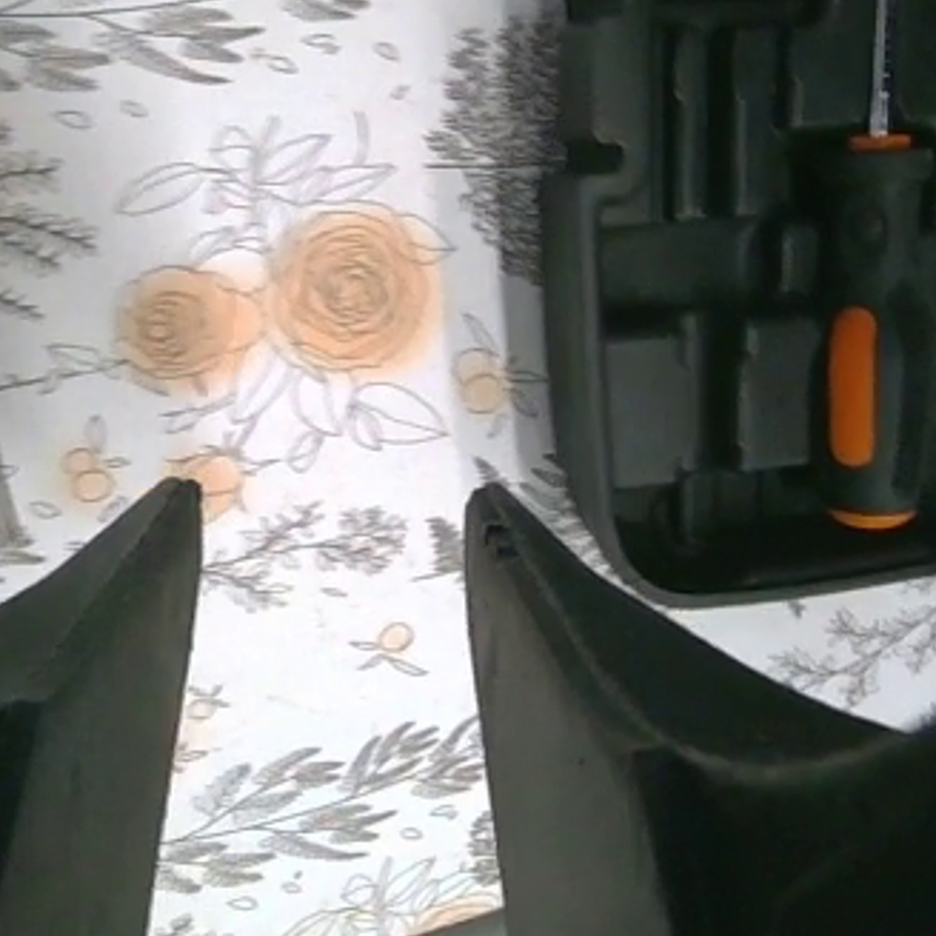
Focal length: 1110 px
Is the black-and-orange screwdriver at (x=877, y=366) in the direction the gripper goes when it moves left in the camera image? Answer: no
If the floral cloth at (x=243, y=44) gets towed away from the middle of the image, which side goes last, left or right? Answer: right
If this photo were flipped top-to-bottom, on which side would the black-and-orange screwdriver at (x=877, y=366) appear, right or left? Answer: right
